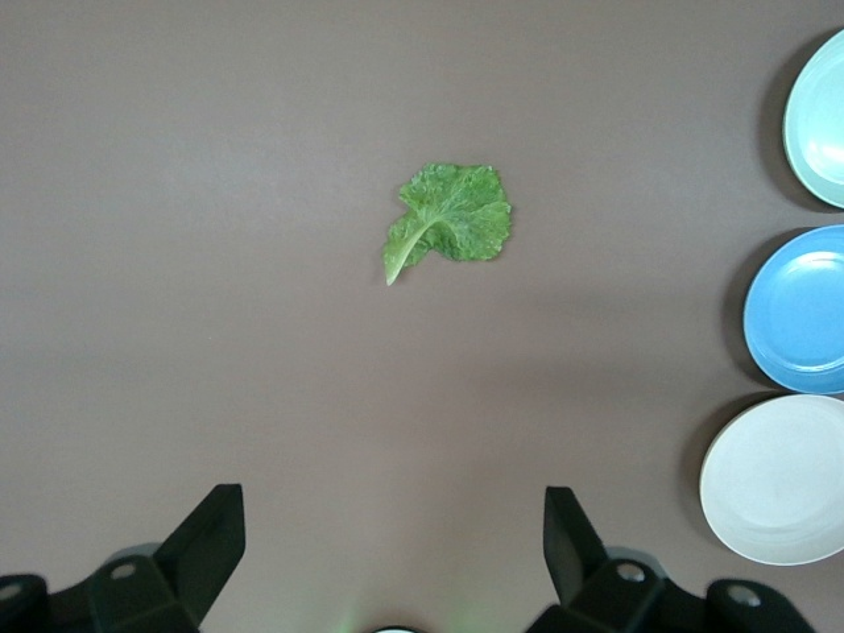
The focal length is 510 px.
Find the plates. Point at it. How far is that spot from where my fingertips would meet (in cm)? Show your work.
Where the fingertips would meet: pixel (394, 515), depth: about 16.4 cm
Plates: pixel (802, 314), depth: about 59.5 cm
Ahead = object depth - fingertip depth = 59.5 - 16.4 = 43.1 cm
Right of the fingertips: about 45.3 cm
Down from the fingertips: about -7.1 cm
Straight-line distance = sqrt(ahead^2 + right^2 + down^2) = sqrt(43.1^2 + 45.3^2 + (-7.1)^2) = 62.9 cm
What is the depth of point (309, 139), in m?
0.584
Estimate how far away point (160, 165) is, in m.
0.593
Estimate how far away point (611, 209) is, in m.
0.590
